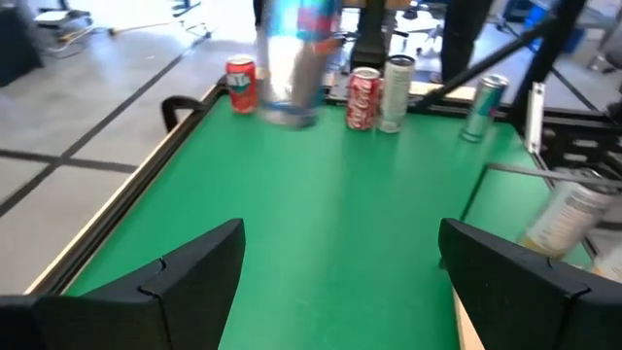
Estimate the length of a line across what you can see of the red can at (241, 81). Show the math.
Real size ≈ 12.4 cm
Opposite edges: (239, 56), (245, 113)
Size in the image = √((245 − 239)² + (113 − 56)²) = 57 px
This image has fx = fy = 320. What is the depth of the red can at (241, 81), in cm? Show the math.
Depth = focal length × real size / size in the image = 320 × 12.4 / 57 = 69.6 cm
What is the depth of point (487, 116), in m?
0.633
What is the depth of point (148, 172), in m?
0.563
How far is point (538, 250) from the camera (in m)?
0.414
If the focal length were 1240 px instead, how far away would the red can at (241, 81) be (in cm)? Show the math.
Depth = focal length × real size / size in the image = 1240 × 12.4 / 57 = 269.8 cm
